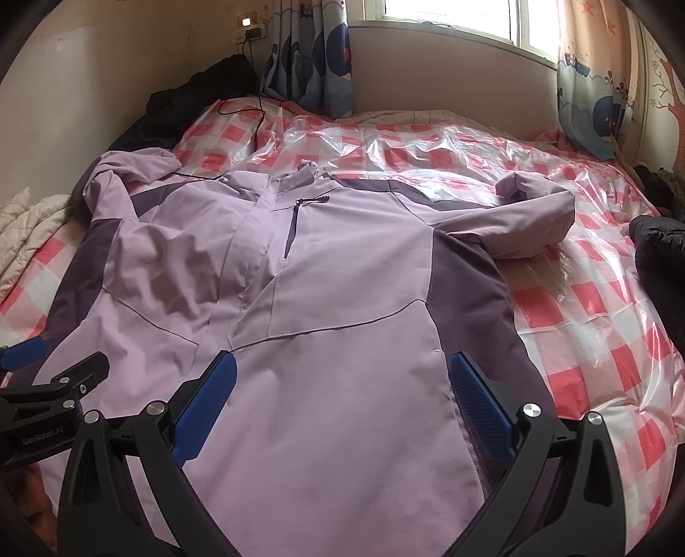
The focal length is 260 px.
Using depth, how far is the crumpled sleeve at (535, 214) from the surface at (474, 378) (mm)?
265

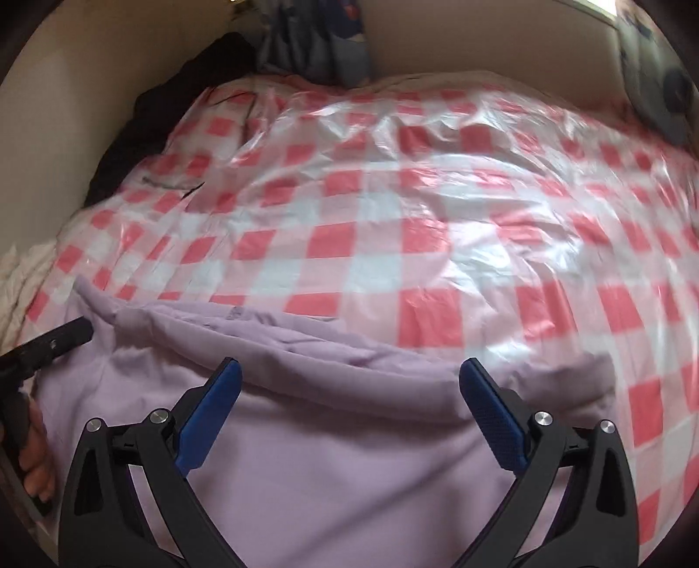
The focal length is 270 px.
Using depth, how far is the bed at (415, 209) from the surface at (427, 439) (mm)?
313

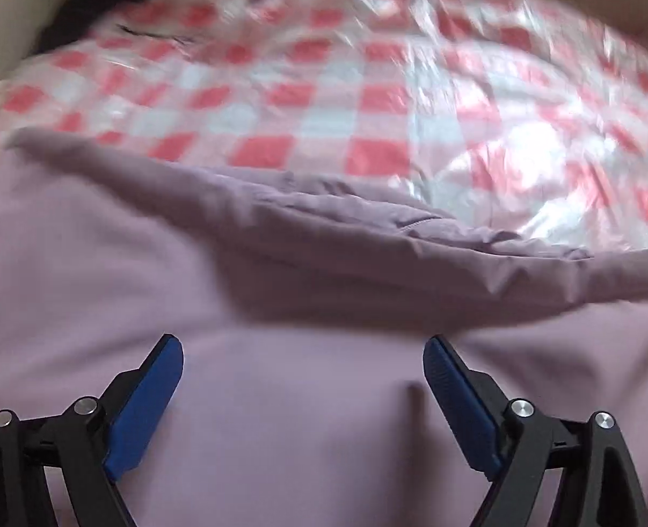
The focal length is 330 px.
Using depth, how far is the surface at (59, 31) from the surface at (229, 19) (mm)?
366

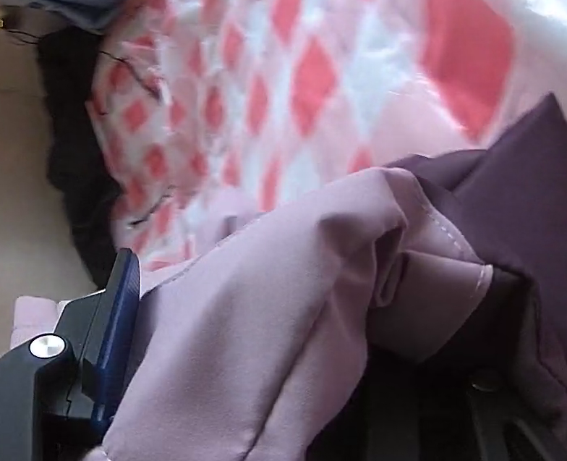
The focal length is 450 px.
Using depth, how far is the surface at (101, 205) from the pink-and-white checked plastic cover at (341, 5) (mm)?
829

